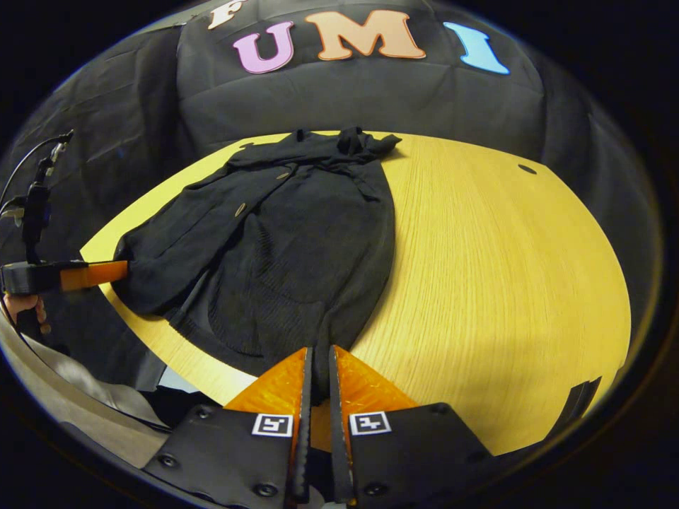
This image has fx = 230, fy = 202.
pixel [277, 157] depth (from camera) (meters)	0.400
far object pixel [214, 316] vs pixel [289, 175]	pixel [289, 175]
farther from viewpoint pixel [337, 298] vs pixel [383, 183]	pixel [383, 183]
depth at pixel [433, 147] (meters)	0.533
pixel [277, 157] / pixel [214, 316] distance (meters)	0.353
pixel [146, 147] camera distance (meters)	0.772
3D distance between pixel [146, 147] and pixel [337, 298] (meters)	1.344
